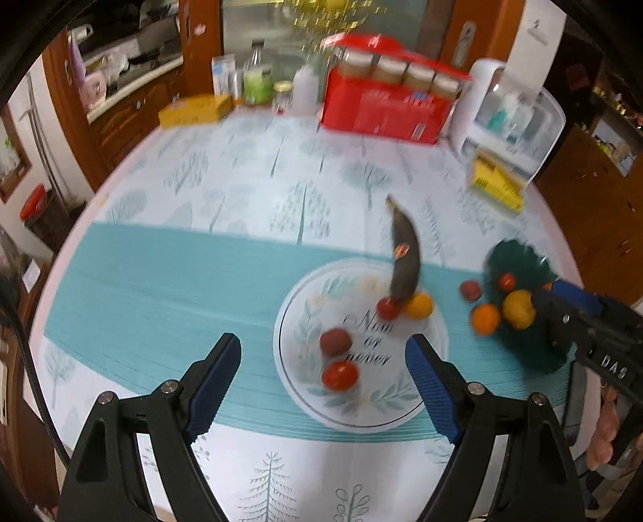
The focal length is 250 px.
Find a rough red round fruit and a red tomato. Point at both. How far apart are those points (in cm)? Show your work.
Rough red round fruit: pixel (336, 341), depth: about 22.9 cm
Red tomato: pixel (340, 376), depth: about 21.1 cm
Offset across the image: about 2.9 cm
Depth offset = 22.9 - 21.1 = 1.8 cm
Straight-line distance = sqrt(offset across the image^2 + depth offset^2) = sqrt(2.9^2 + 1.8^2) = 3.4 cm
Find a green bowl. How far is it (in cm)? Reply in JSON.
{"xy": [523, 347], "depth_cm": 24.5}
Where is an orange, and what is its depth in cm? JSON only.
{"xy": [485, 316], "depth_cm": 25.1}
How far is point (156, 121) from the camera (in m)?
1.140
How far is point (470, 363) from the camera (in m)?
0.249
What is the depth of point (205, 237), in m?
0.306
